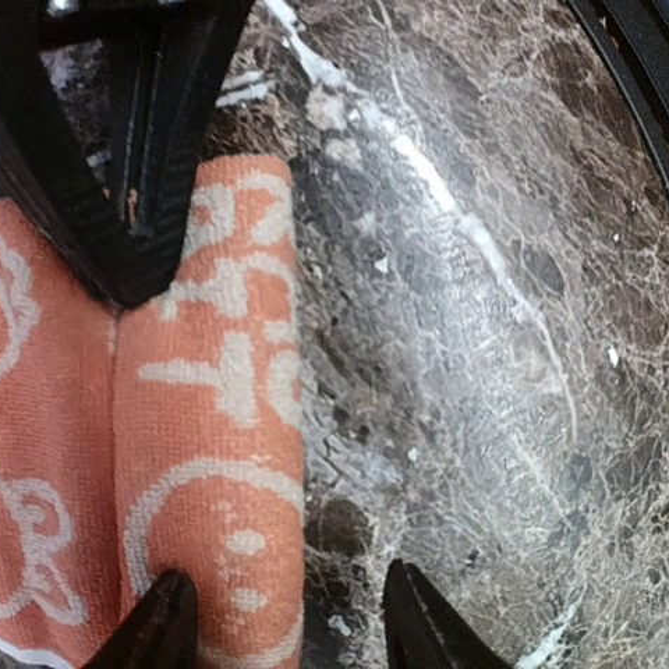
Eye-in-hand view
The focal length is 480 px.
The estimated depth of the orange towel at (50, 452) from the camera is 10 cm.
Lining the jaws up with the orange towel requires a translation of 6 cm left and 2 cm up.
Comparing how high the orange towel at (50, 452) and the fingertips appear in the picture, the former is higher.
